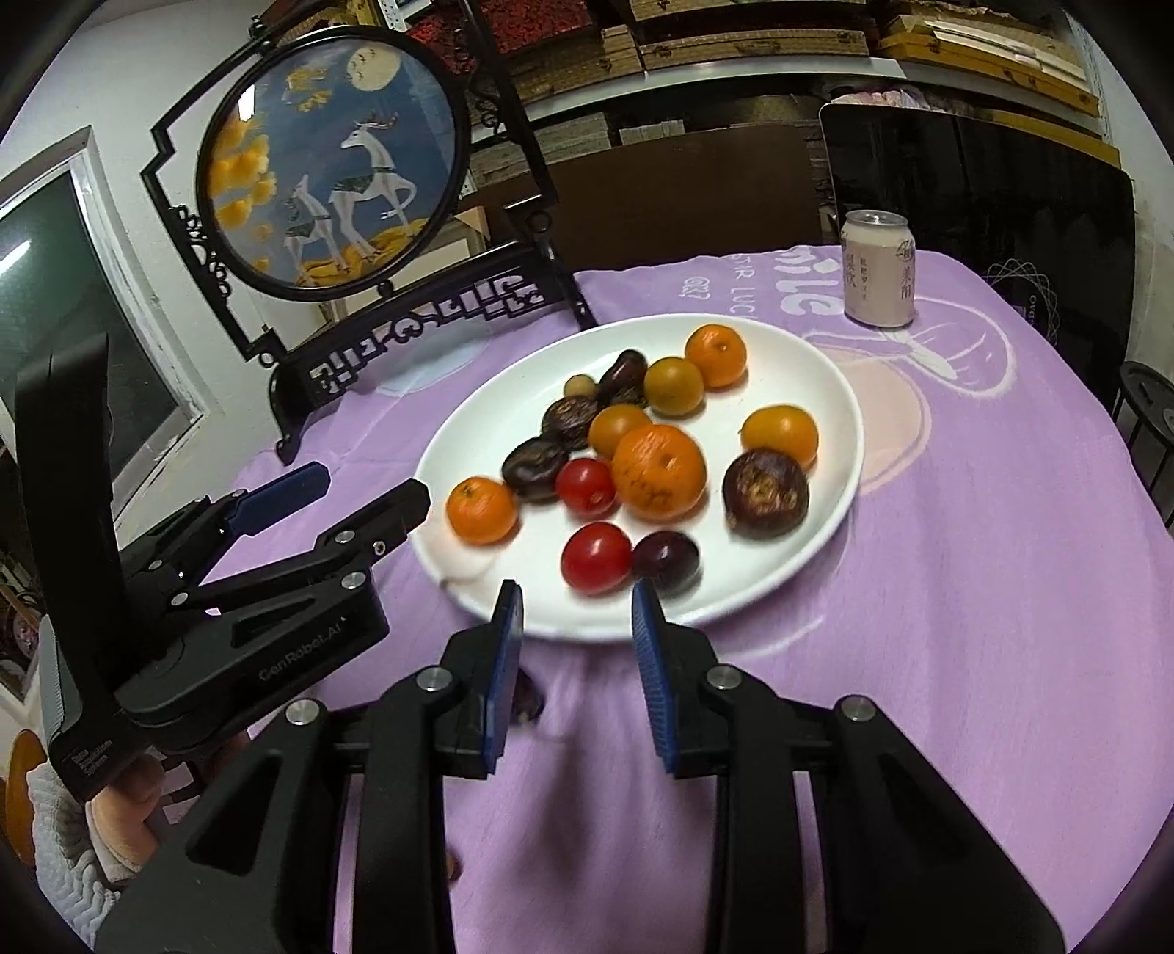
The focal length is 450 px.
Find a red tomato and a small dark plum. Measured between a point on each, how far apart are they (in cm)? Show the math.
Red tomato: pixel (596, 558), depth ≈ 18.5 cm
Small dark plum: pixel (666, 562), depth ≈ 17.4 cm
Offset in the image plane ≈ 2.7 cm
Depth offset = 18.5 - 17.4 = 1.1 cm
Straight-line distance = √(offset in the image plane² + depth offset²) = √(2.7² + 1.1²) = 2.9 cm
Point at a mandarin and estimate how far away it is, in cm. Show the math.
Location: (483, 508)
Edges: (445, 511), (519, 511)
Size in pixels = 519 - 445 = 74 px
Actual size ≈ 4.0 cm
Distance from the camera = focal length × actual size / size in pixels = 450 × 4.0 / 74 = 24.3 cm
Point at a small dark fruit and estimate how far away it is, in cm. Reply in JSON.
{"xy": [530, 698], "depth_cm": 16.4}
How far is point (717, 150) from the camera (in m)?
0.774
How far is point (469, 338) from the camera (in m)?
0.501
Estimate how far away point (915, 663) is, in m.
0.130
